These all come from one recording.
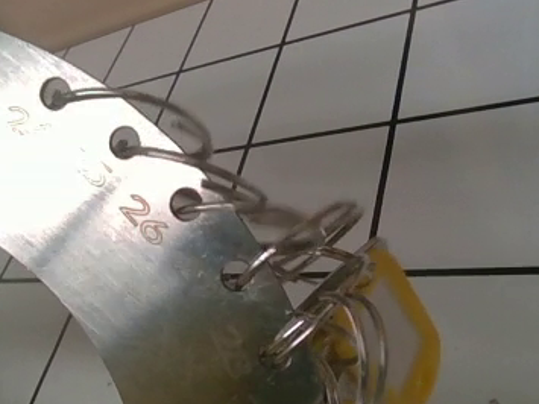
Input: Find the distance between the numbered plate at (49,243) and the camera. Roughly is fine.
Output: ~0.08 m
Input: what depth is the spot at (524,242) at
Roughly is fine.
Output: ~0.27 m
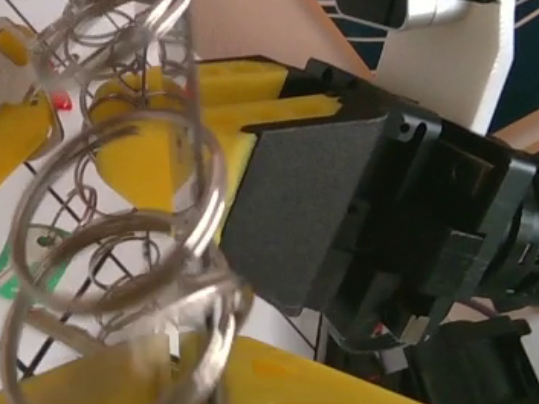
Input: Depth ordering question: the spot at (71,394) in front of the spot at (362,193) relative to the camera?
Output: Yes
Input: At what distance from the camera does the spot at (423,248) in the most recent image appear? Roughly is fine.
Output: ~0.17 m
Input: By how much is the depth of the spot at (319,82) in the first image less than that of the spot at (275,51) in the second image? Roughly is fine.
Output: 0.27 m
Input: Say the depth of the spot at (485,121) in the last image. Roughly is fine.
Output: ~0.18 m
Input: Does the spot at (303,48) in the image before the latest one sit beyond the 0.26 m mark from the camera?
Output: Yes
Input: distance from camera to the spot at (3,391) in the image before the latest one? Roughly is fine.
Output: ~0.37 m
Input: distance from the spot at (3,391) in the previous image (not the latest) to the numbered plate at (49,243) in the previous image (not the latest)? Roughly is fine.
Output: ~0.35 m
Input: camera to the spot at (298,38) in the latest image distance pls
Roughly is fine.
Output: ~0.67 m
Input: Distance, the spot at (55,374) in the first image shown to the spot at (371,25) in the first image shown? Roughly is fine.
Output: ~0.31 m
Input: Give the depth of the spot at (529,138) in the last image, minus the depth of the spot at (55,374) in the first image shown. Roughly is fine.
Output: 0.32 m
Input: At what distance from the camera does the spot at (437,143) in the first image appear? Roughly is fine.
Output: ~0.33 m
